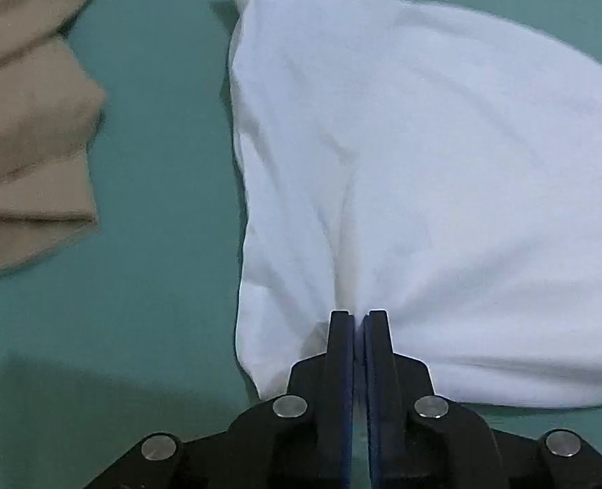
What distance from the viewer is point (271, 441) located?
70mm

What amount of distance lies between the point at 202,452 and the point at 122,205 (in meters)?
0.099

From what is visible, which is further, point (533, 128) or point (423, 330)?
point (533, 128)

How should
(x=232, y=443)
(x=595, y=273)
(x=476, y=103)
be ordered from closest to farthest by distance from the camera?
(x=232, y=443) → (x=595, y=273) → (x=476, y=103)

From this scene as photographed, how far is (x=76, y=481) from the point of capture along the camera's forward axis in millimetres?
109

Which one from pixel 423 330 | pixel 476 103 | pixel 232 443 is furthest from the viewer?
pixel 476 103

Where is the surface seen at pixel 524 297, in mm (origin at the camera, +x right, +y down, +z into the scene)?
(85, 22, 147)

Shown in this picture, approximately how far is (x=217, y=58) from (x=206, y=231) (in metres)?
0.081

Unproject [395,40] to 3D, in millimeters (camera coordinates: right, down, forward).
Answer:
(45, -101, 190)

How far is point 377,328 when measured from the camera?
0.113m

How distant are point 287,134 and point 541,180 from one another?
0.389ft

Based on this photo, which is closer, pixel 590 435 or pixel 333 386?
pixel 333 386

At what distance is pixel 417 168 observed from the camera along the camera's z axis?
0.163 meters

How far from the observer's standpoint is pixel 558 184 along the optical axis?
0.574ft

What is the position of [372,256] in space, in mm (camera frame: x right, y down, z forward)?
(24, 4, 142)

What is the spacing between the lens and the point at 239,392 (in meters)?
0.132

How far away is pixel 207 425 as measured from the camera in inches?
4.96

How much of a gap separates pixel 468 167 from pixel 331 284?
81 millimetres

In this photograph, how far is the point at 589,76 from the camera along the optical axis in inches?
8.59

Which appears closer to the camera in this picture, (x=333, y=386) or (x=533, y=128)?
(x=333, y=386)

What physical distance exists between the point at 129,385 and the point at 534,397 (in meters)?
0.143

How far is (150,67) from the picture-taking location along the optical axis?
0.165 m
